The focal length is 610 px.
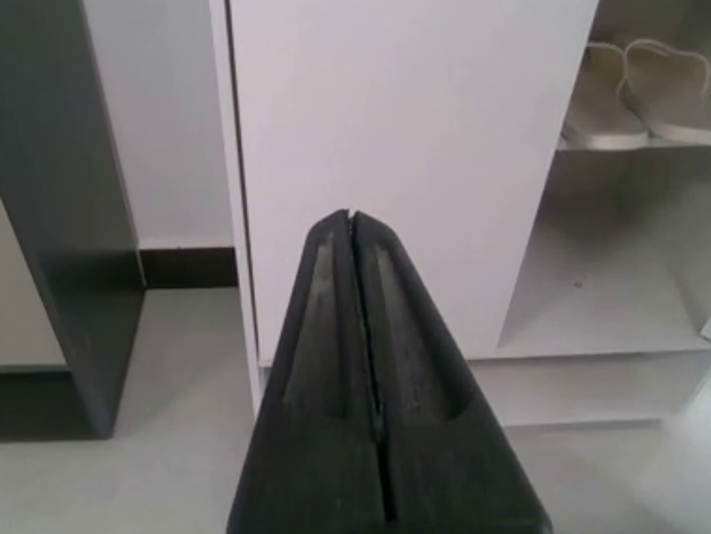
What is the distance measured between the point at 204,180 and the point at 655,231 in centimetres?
49.9

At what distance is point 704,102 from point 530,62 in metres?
0.23

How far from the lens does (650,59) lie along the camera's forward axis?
55.7cm

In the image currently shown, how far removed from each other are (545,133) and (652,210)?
331mm

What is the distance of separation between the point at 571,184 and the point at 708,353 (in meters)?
0.24

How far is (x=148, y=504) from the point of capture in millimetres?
571

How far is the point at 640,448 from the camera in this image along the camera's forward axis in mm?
660

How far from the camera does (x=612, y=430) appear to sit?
676 mm

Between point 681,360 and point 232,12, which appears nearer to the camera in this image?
point 232,12

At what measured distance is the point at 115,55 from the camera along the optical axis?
0.59 meters

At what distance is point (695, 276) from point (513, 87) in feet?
1.09

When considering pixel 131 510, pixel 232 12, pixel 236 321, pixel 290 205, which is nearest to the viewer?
pixel 232 12

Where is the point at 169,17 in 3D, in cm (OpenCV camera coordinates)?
(-18.0, -23.9, 57.2)

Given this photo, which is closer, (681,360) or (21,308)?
(21,308)

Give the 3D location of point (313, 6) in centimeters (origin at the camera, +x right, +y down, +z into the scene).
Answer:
(-2.5, -15.2, 35.4)

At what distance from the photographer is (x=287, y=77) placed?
0.38 m

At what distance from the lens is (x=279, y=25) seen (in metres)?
0.36

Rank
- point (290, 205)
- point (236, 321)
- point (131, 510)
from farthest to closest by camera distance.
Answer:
1. point (236, 321)
2. point (131, 510)
3. point (290, 205)

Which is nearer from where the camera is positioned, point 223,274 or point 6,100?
point 6,100

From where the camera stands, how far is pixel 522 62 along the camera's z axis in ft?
1.29

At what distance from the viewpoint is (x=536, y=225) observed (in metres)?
0.71

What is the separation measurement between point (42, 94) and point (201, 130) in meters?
0.20

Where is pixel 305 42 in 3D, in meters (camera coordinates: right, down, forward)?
(-0.031, -0.136, 0.367)
